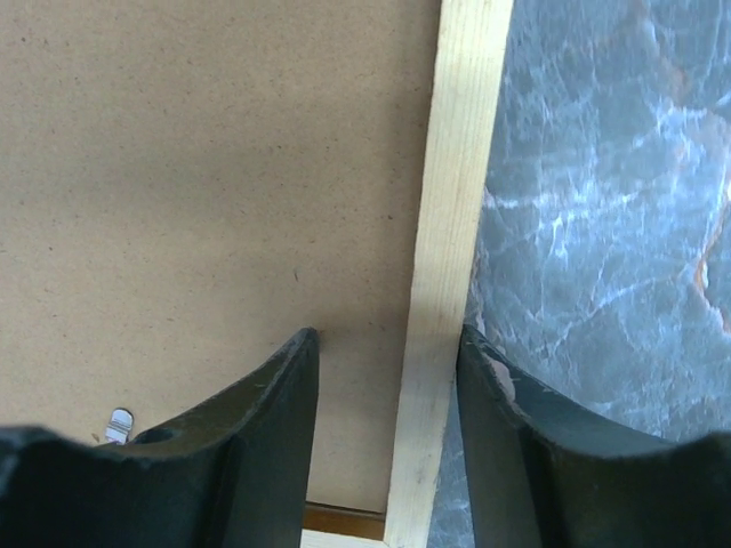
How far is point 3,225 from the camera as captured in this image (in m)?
0.16

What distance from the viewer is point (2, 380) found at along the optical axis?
17.9cm

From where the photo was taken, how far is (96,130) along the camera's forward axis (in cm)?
14.1

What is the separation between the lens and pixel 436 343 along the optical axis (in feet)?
0.46

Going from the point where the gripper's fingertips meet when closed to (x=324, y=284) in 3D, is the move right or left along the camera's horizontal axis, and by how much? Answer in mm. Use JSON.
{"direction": "left", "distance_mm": 19}

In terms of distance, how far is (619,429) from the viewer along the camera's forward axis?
7.3cm

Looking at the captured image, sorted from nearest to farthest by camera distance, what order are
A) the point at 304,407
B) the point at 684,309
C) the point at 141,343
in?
the point at 304,407 < the point at 684,309 < the point at 141,343

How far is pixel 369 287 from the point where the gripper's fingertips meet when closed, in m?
0.02

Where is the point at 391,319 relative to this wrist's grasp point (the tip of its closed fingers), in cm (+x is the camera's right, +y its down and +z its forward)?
(0.1, -0.5, 0.1)

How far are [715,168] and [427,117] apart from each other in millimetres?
77

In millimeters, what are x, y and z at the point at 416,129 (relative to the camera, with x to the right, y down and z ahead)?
(13, -38, 129)

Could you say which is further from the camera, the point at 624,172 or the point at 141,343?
the point at 141,343

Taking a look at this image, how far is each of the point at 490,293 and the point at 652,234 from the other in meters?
0.05

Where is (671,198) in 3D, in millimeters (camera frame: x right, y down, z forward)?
(82, -20, 128)

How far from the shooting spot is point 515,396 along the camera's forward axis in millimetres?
89

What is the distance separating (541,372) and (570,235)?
4.7 cm

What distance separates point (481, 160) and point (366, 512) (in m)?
0.13

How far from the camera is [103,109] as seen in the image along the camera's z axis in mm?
139

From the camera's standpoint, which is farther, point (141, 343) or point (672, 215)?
point (141, 343)

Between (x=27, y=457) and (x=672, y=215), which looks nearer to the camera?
(x=27, y=457)

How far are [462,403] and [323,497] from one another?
8.0 centimetres

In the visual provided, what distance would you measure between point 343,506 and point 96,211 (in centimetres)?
12.9

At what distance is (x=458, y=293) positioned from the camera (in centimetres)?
13.5

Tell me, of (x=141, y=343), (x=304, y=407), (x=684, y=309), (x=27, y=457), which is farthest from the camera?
(x=141, y=343)

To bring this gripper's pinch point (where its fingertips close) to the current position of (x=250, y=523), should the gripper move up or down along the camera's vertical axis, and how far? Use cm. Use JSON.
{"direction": "down", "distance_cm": 1.8}

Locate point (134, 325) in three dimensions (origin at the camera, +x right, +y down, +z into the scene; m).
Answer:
(-0.074, 0.017, 0.164)

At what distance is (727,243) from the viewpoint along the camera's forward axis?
0.426 ft
